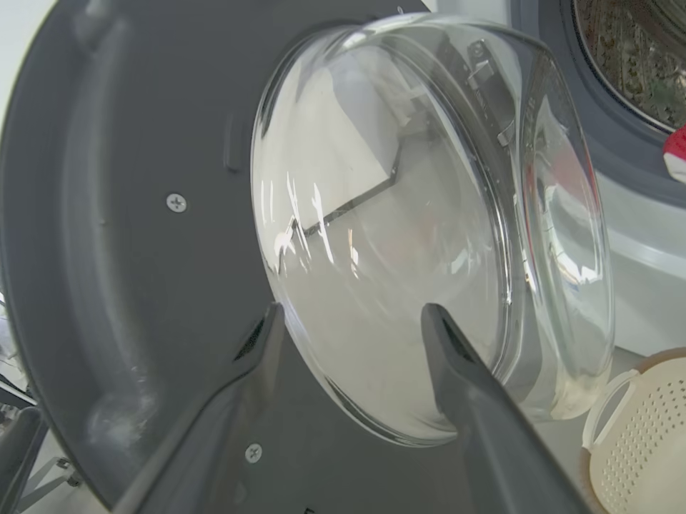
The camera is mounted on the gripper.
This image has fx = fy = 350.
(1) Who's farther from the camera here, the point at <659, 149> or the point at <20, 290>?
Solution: point at <659, 149>
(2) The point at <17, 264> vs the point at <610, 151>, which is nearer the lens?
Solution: point at <17, 264>
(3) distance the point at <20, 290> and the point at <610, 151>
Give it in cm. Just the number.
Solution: 44.8
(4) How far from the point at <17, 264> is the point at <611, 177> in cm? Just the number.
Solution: 46.6
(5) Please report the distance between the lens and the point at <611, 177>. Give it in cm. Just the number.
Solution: 36.0
